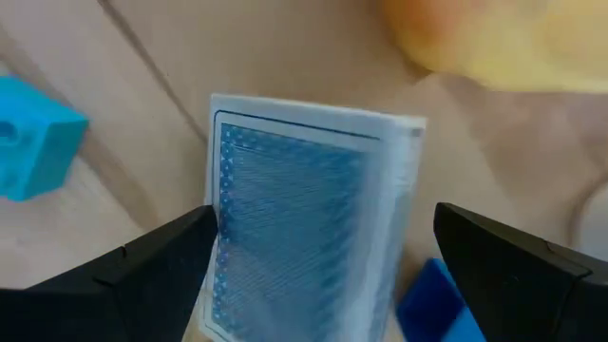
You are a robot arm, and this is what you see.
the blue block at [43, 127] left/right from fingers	Left by 0.09 meters.
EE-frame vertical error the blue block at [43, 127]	Up by 0.03 meters.
